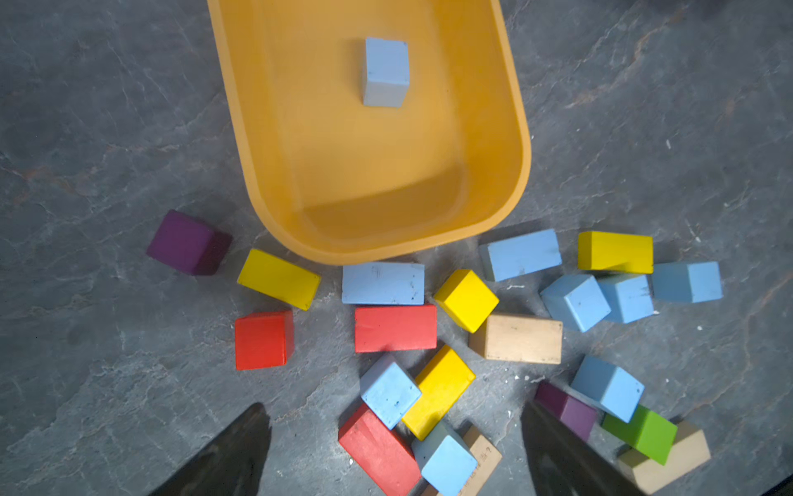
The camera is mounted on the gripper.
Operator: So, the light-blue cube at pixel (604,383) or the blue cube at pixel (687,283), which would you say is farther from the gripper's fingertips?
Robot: blue cube
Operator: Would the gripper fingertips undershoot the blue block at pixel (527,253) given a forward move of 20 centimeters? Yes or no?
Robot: No
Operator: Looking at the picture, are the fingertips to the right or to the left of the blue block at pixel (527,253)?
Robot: left
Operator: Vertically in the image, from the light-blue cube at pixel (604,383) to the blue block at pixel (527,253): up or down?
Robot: up
